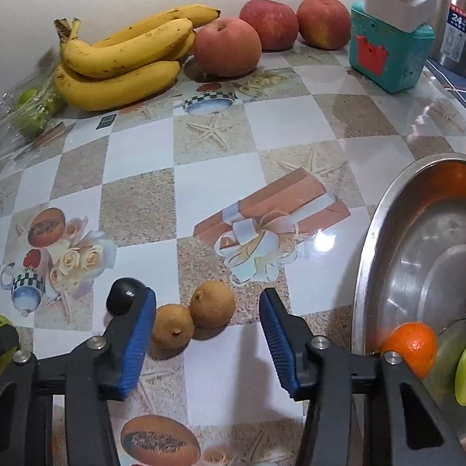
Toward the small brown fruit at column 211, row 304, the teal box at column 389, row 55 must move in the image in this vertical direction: down.
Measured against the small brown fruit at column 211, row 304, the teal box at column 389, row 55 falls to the right in the image.
